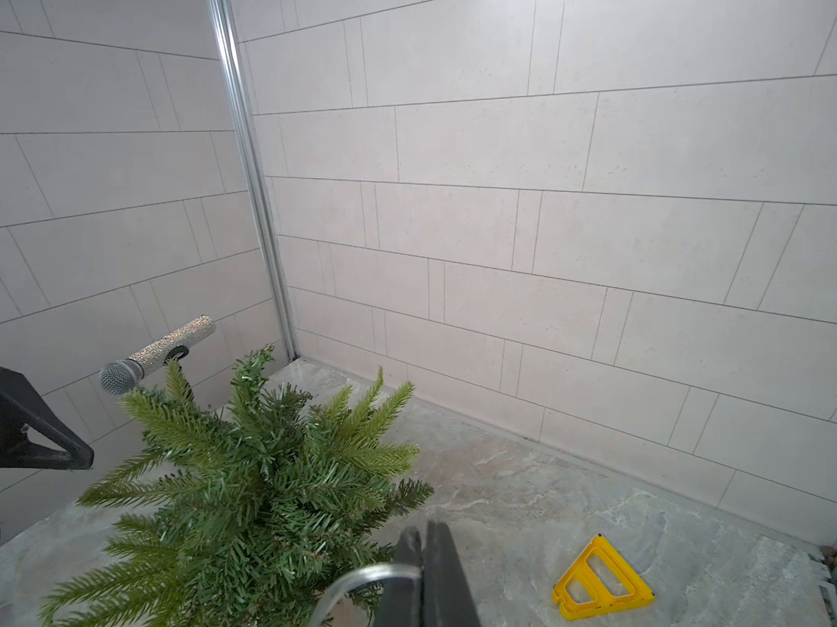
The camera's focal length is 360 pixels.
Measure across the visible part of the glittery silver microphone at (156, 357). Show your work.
Real size ≈ 22.1 cm
Edges: (101, 386), (214, 328)
Size in the image = √((214 - 101)² + (386 - 328)²) = 127 px
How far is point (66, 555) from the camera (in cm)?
56.3
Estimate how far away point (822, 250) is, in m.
0.439
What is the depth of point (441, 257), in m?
0.701
